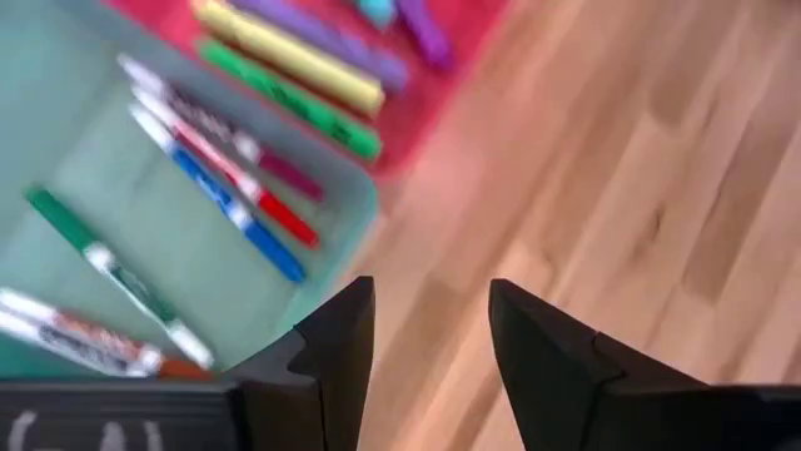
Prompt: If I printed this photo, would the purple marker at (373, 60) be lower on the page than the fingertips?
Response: No.

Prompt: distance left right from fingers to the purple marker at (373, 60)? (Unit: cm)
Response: From here, 2.9cm to the left.

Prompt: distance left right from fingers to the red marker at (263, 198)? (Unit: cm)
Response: From here, 9.3cm to the left.

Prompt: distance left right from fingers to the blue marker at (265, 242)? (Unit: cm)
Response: From here, 9.2cm to the left.

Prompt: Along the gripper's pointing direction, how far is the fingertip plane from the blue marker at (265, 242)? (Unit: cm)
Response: The blue marker at (265, 242) is 12.6cm ahead.

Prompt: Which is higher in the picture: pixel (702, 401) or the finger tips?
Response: The finger tips are higher in the picture.

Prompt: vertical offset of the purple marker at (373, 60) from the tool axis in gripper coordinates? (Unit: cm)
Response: It's 6.7cm up.

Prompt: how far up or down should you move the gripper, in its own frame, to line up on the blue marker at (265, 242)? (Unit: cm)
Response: Go 3.4cm down.

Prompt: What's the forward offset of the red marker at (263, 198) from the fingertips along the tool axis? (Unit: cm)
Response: 13.5cm or so.

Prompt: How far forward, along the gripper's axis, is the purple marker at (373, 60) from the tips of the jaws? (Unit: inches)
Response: 6.7in or so.

